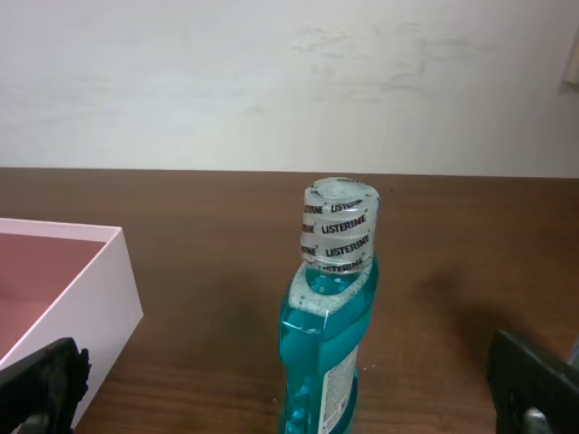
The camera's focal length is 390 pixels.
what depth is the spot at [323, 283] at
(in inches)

6.8 in

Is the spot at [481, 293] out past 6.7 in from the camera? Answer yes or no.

Yes

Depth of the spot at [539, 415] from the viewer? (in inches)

3.0 in

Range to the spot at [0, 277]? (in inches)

13.4 in

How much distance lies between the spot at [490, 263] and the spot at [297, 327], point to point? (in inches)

13.0 in

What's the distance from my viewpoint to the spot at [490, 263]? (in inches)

16.7 in

